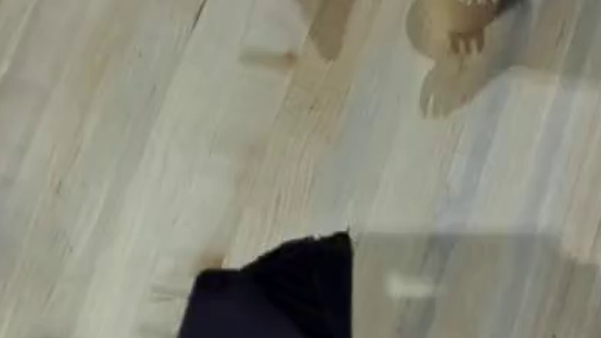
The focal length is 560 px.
**Question:** From where this photo was taken, how far away is the spot at (x=70, y=256)? No need to be exact. Don't use digits.
**Answer:** Forty-five centimetres

**Question:** Taking depth into account, what's the distance between the spot at (x=61, y=202) and the spot at (x=535, y=284)? No need to be exact. Don't use digits.
**Answer:** Thirty-six centimetres

**Question:** How much is the distance from the spot at (x=479, y=206) to the spot at (x=70, y=256)? No need to be exact. Don't use digits.
**Answer:** Thirty-one centimetres

**Question:** The spot at (x=474, y=309) is how far from the spot at (x=223, y=208)? No need to be exact. Don't use digits.
**Answer:** Twenty centimetres

**Question:** i need the depth for the spot at (x=474, y=309)
No need to be exact. Don't use digits.
**Answer:** Thirty-eight centimetres

**Question:** Given 100 centimetres, is the spot at (x=453, y=30) nearer the camera than that? True or false?
**Answer:** True

